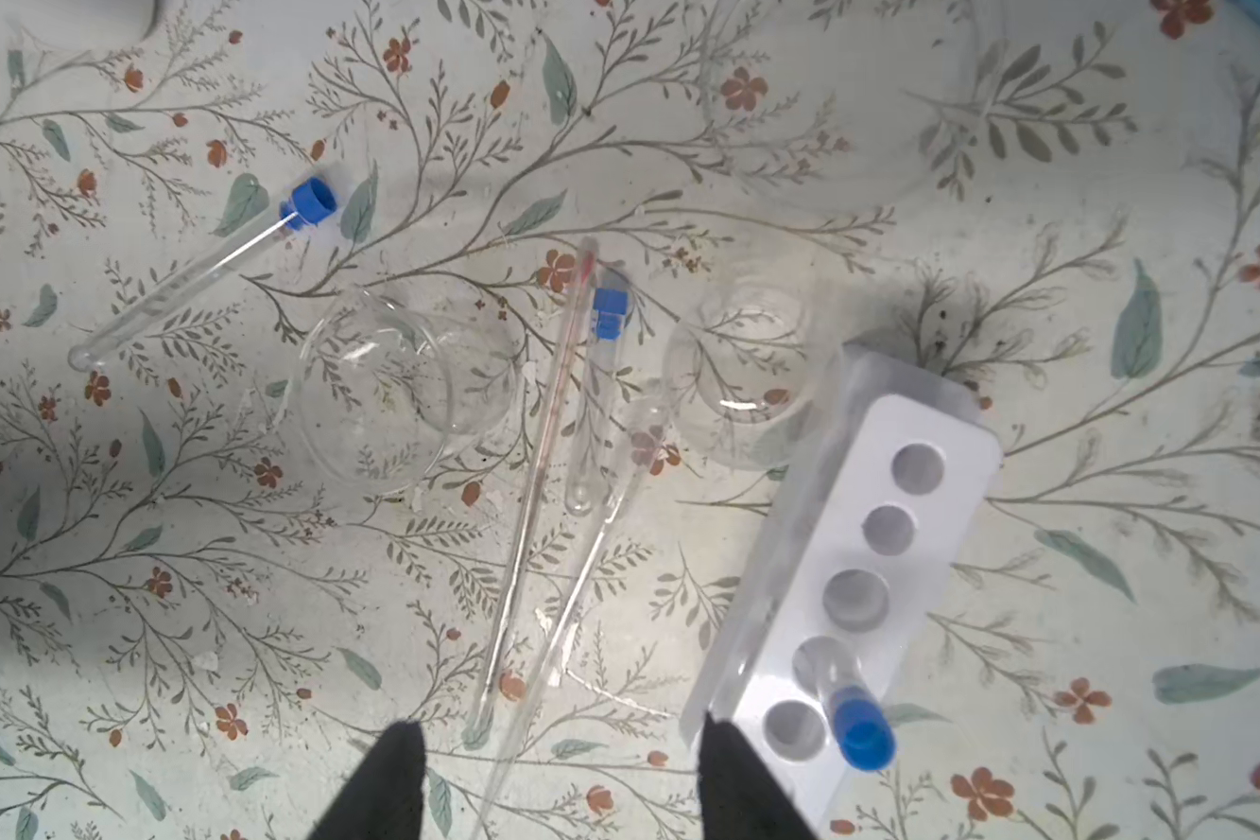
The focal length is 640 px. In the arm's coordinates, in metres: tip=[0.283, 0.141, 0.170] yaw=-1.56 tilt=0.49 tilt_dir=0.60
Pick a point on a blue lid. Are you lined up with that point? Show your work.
Blue lid: pixel (862, 731)
Going straight down, the gripper lands at: (669, 502)
Error right in the image ≈ 0.055 m
Error up in the image ≈ -0.029 m
Image right, in the arm's axes = (cos(yaw), sin(yaw)) = (cos(-1.56), sin(-1.56)) = (0.011, -1.000)
Image up, in the arm's axes = (-sin(yaw), cos(yaw)) = (1.000, 0.011)
Move = error right × image right + error up × image up = 0.055 × (0.011, -1.000) + (-0.029) × (1.000, 0.011) = (-0.028, -0.055) m
New position = tip + move = (0.283, 0.141) + (-0.028, -0.055) = (0.255, 0.086) m
Length of the move = √((-0.028)² + (-0.055)²) = 0.062 m
Lined up (within 0.02 m)? 0.062 ≥ 0.02, so no
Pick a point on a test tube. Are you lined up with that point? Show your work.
Test tube: pixel (314, 203)
Going straight down, the gripper lands at: (669, 502)
Error right in the image ≈ -0.144 m
Error up in the image ≈ 0.112 m
Image right, in the arm's axes = (cos(yaw), sin(yaw)) = (cos(-1.56), sin(-1.56)) = (0.011, -1.000)
Image up, in the arm's axes = (-sin(yaw), cos(yaw)) = (1.000, 0.011)
Move = error right × image right + error up × image up = -0.144 × (0.011, -1.000) + 0.112 × (1.000, 0.011) = (0.110, 0.145) m
New position = tip + move = (0.283, 0.141) + (0.110, 0.145) = (0.393, 0.286) m
Length of the move = √(0.110² + 0.145²) = 0.182 m
Lined up (within 0.02 m)? 0.182 ≥ 0.02, so no
